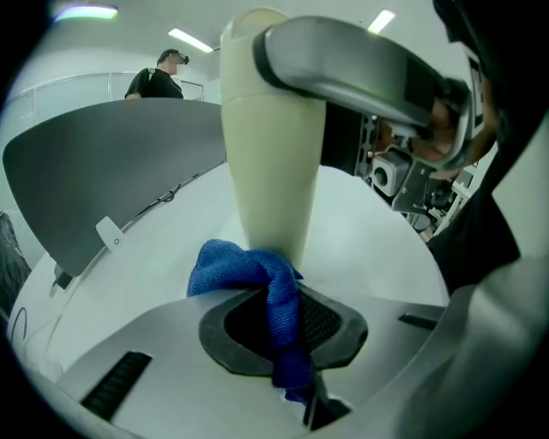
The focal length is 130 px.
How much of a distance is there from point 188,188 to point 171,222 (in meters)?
0.168

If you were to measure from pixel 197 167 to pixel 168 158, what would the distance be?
12.6cm

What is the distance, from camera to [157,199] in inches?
10.77

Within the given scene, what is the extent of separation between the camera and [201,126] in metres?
0.354

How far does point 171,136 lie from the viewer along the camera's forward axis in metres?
0.264

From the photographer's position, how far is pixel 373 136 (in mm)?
96

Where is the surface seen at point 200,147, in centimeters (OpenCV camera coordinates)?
(-26.8, -25.4, 38.6)

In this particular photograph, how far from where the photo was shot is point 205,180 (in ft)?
1.286

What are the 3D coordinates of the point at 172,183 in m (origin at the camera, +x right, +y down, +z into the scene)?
(-0.305, -0.103, 0.318)

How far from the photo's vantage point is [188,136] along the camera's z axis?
32.1 centimetres

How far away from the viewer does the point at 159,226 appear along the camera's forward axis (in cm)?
21.4

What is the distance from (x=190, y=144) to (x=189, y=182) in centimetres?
12.5

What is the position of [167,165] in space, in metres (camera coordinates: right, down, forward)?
(-0.301, -0.149, 0.283)

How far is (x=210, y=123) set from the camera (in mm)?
391

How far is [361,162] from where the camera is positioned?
0.373 feet

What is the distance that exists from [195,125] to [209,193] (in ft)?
0.828
